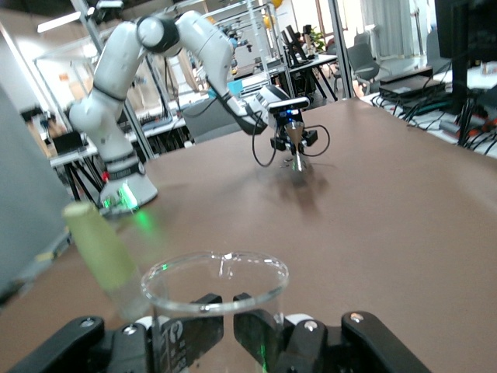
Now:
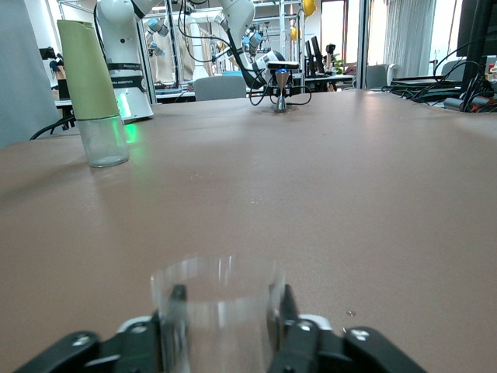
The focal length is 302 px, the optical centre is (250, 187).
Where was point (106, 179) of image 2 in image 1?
hidden
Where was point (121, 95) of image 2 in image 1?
[123, 186]
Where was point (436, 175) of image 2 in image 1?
[452, 310]
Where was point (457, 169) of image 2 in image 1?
[472, 295]
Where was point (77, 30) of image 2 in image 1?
[82, 222]
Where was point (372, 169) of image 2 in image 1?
[388, 301]
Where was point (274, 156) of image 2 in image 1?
[291, 280]
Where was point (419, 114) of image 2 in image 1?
[418, 157]
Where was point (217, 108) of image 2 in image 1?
[215, 161]
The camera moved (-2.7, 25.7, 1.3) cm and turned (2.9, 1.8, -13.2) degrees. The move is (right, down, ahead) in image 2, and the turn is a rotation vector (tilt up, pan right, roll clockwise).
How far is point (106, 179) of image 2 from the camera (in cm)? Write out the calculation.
In image 1: hidden, so can't triangulate
Estimated depth ≈ 46.1 cm
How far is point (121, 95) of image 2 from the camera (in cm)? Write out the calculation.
In image 1: (123, 186)
Lens distortion: small
With the camera's turn undone = (123, 186) rotated by (-2.9, -1.8, 13.2) degrees = (114, 171)
Disparity in y = 171 − 95 = 76 px
Pixels from centre = 171 − 187 = -16 px
Depth = (focal length × move down − pixels from centre × move ahead) ÷ disparity = (302 × 25.7 − (-16) × 1.3) ÷ 76 = (7761.4 − (-20.8)) ÷ 76 = 7782.2 ÷ 76 = 102.4 cm
